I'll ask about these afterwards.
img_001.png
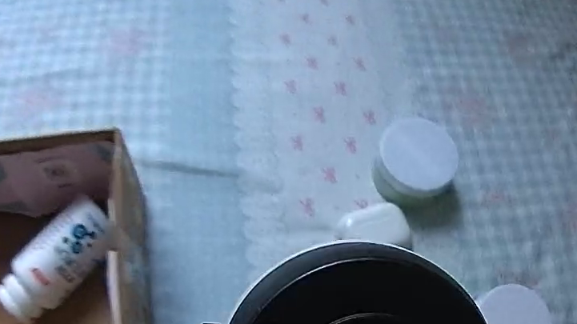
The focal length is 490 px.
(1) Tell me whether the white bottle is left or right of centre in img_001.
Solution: Left
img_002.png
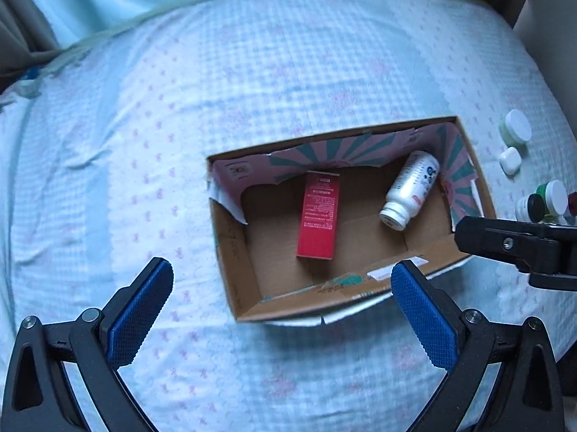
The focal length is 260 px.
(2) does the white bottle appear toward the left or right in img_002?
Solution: Right
